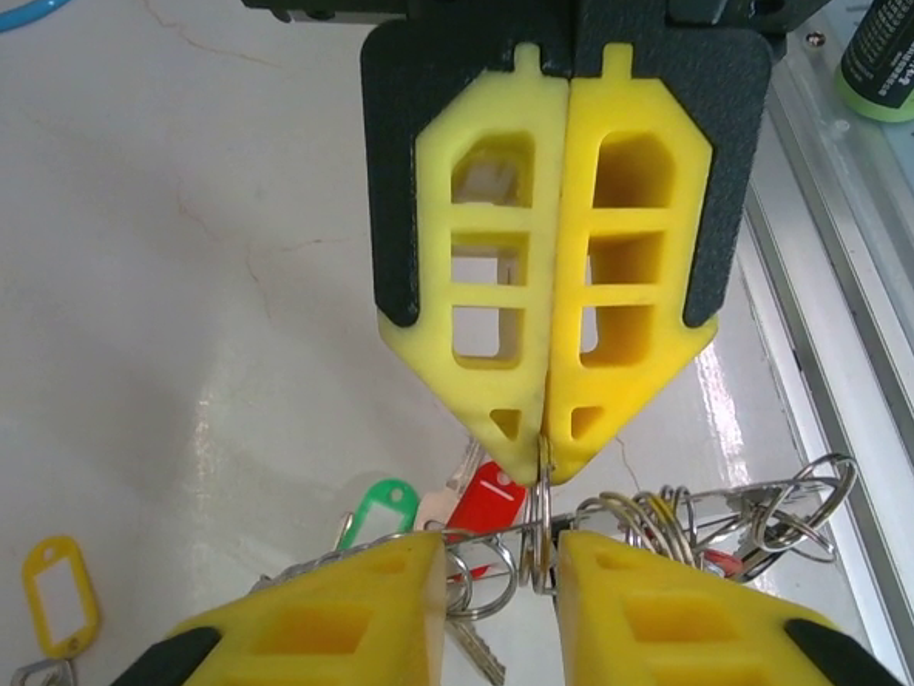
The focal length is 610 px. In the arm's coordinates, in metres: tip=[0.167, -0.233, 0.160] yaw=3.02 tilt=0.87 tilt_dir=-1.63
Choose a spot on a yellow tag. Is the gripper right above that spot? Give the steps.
Yellow tag: at (53, 570)
Going straight down, the gripper lands at: (535, 588)
Offset right in the image ≈ -0.192 m
Offset up in the image ≈ 0.008 m
Image right, in the arm's axes = (cos(yaw), sin(yaw)) = (cos(3.02), sin(3.02)) = (-0.993, 0.121)
Image up, in the arm's axes = (-sin(yaw), cos(yaw)) = (-0.121, -0.993)
Move = offset right × image right + offset up × image up = -0.192 × (-0.993, 0.121) + 0.008 × (-0.121, -0.993) = (0.190, -0.031) m
Target = tip + move = (0.167, -0.233) + (0.190, -0.031) = (0.357, -0.264) m
Distance to move = √(0.190² + (-0.031)²) = 0.193 m
Lined up (within 0.02 m)? 0.193 ≥ 0.02, so no
